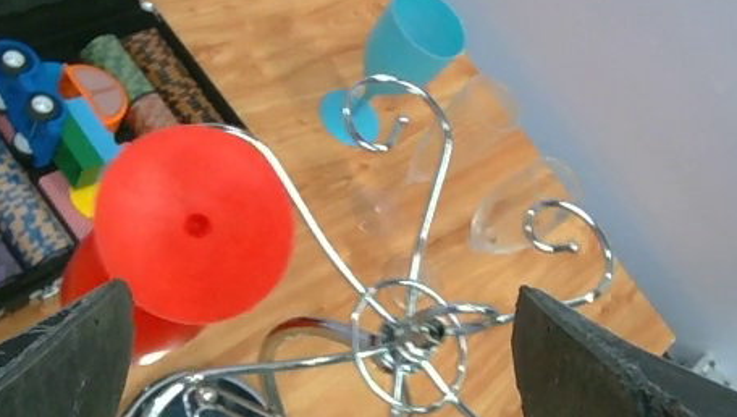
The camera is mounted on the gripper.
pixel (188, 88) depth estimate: 64.9 cm
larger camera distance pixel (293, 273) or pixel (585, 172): pixel (585, 172)
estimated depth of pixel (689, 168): 83.2 cm
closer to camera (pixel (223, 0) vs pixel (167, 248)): pixel (167, 248)
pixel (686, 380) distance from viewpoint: 9.7 cm
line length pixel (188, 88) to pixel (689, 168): 57.4 cm
